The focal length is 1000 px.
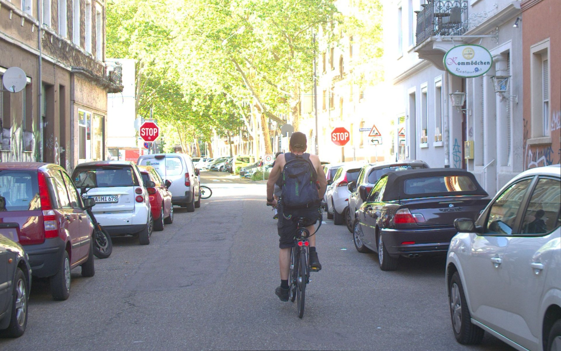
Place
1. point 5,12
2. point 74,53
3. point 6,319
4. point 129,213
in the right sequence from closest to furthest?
1. point 6,319
2. point 129,213
3. point 5,12
4. point 74,53

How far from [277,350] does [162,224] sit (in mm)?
13933

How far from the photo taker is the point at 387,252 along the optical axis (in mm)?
13941

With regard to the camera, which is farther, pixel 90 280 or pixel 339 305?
pixel 90 280

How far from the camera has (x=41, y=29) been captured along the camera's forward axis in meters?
28.2

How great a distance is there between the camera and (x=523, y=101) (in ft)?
70.8

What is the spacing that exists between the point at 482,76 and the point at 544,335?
17.2m

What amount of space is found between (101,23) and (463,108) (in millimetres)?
15998

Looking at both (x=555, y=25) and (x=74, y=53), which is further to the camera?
(x=74, y=53)

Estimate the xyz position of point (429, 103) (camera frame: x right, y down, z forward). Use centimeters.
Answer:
(515, -232, 3417)

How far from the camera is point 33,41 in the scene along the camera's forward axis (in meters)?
27.4

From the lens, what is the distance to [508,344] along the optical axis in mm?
7159

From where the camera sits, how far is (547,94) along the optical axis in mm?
20052

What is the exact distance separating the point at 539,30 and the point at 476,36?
2.85m

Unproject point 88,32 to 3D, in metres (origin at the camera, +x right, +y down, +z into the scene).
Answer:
(-6.78, -4.94, 35.65)

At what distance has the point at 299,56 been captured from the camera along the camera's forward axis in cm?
6711

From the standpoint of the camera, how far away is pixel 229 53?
6607 cm

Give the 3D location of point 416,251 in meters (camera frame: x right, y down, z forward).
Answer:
(1.78, 1.03, 12.98)

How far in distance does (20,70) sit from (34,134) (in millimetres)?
4158

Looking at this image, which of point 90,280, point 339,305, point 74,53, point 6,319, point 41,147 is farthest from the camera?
point 74,53

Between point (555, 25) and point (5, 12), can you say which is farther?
point (5, 12)

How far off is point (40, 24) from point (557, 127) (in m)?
15.0

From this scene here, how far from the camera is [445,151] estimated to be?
102 feet
